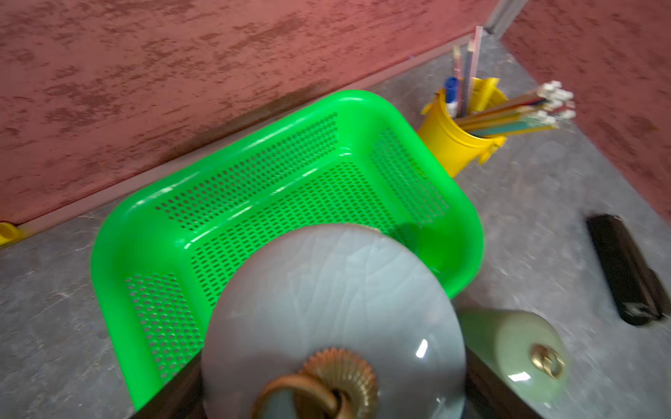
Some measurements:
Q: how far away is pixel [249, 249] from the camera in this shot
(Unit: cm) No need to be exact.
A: 33cm
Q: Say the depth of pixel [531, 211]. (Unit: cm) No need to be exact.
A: 40cm
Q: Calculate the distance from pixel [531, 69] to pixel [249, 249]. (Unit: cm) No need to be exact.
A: 71cm
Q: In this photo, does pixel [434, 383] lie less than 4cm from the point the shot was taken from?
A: no
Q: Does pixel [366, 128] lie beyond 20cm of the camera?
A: yes
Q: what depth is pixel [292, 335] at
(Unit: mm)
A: 63mm
